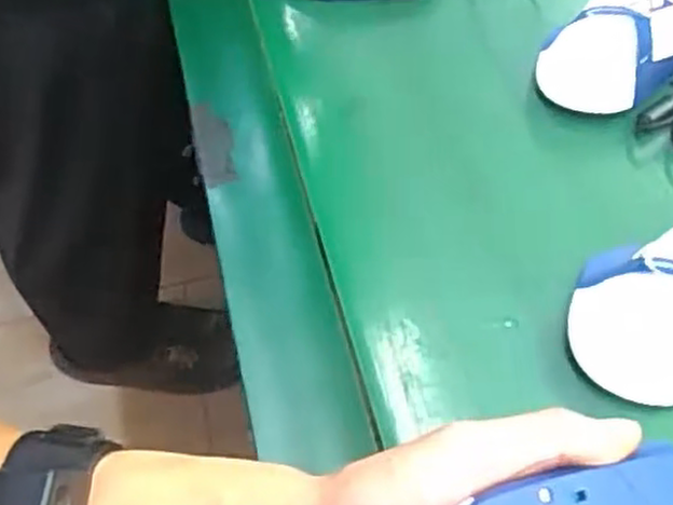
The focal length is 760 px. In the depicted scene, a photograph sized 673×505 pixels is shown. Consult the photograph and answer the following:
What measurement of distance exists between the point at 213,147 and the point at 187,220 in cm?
81.2

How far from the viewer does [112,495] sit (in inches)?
11.72

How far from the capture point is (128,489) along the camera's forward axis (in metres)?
0.300

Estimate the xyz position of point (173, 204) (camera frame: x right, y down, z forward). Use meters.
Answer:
(-0.257, -0.078, 1.205)

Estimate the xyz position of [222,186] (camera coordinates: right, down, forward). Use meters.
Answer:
(-0.062, -0.037, 0.417)

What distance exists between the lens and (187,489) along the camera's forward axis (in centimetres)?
29.7

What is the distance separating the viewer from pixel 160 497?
0.295 meters

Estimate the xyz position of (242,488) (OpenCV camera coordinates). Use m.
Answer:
(-0.034, 0.084, 0.294)

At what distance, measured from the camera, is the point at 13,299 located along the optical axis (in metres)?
1.341

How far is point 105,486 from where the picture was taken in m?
0.301

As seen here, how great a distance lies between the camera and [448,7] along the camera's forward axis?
53.0 centimetres

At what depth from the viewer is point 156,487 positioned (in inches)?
11.76

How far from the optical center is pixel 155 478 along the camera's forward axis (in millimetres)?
301

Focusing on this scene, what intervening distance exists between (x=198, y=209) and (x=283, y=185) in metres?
0.819
